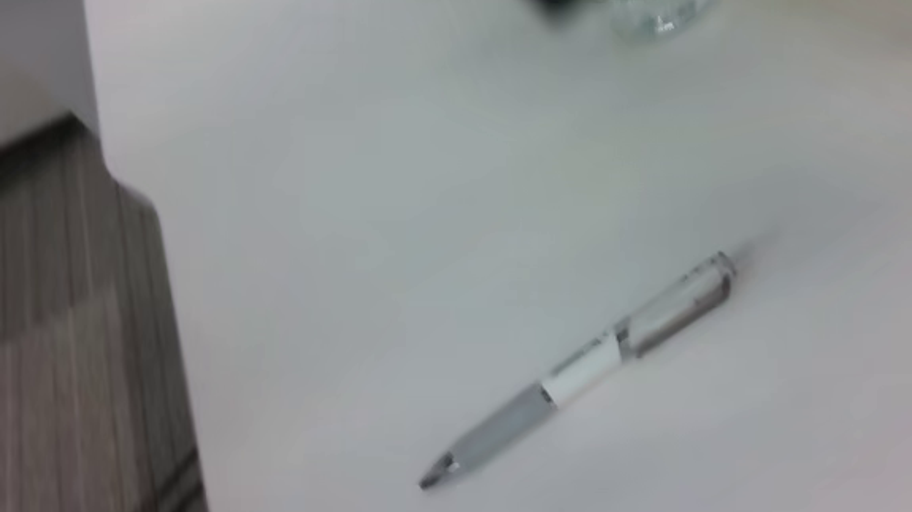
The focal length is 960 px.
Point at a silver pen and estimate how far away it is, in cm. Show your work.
Location: (703, 290)
Edge pixels: (421, 487), (735, 266)
Apparent size = sqrt((735 - 421)^2 + (487 - 266)^2) = 384 px
Actual size ≈ 14.0 cm
Distance = focal length * actual size / apparent size = 960 * 14.0 / 384 = 35.0 cm
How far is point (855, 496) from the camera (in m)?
0.304
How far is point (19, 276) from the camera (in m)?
1.642
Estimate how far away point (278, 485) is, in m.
0.369
